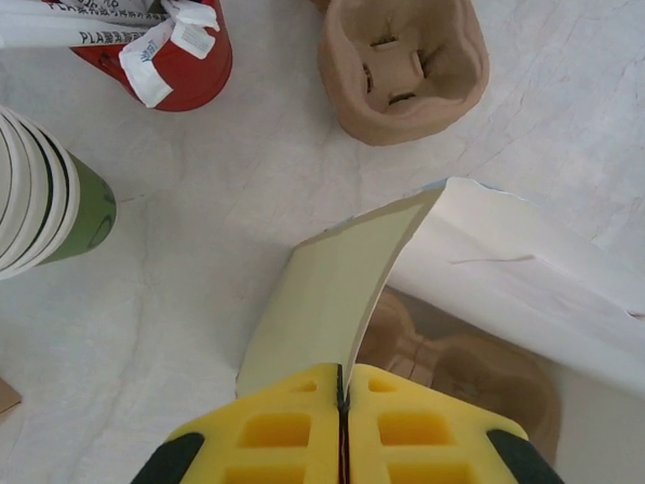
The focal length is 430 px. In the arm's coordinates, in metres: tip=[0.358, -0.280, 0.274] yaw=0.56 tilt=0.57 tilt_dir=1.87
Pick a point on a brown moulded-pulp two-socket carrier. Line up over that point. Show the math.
Brown moulded-pulp two-socket carrier: pixel (404, 63)
Where the gripper would land: (290, 300)
Error right in the picture ≈ 0.083 m
Error up in the picture ≈ 0.179 m
Picture right, in the arm's axes = (cos(yaw), sin(yaw)) = (cos(0.56), sin(0.56)) = (0.847, 0.531)
Picture up, in the arm's axes = (-sin(yaw), cos(yaw)) = (-0.531, 0.847)
Move = error right × picture right + error up × picture up = 0.083 × (0.847, 0.531) + 0.179 × (-0.531, 0.847) = (-0.025, 0.196) m
Goal = tip + move = (0.358, -0.280) + (-0.025, 0.196) = (0.333, -0.084) m
Length of the move = √((-0.025)² + 0.196²) = 0.198 m
Lined up before the move (within 0.02 m)? 0.198 ≥ 0.02, so no
